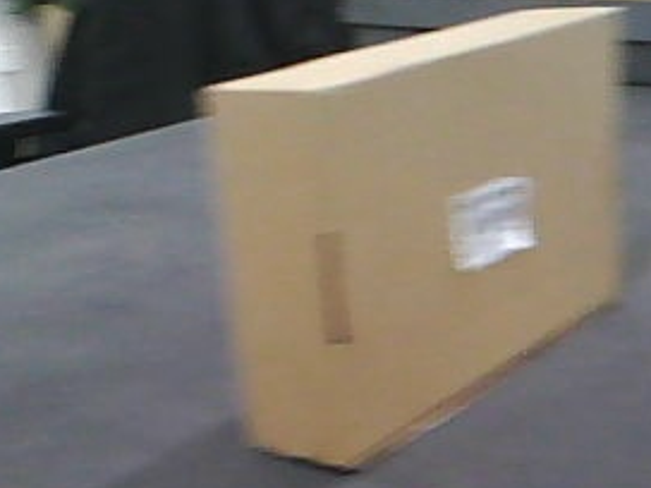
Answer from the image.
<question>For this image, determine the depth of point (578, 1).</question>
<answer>approx. 1104 millimetres</answer>
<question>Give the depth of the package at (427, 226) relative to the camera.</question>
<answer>approx. 470 millimetres</answer>
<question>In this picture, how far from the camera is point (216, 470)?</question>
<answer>approx. 478 millimetres</answer>
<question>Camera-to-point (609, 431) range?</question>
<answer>approx. 481 millimetres</answer>
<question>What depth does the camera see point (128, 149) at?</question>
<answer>approx. 1043 millimetres</answer>
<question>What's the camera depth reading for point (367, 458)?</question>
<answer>approx. 471 millimetres</answer>
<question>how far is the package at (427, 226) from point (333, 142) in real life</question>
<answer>approx. 70 millimetres</answer>
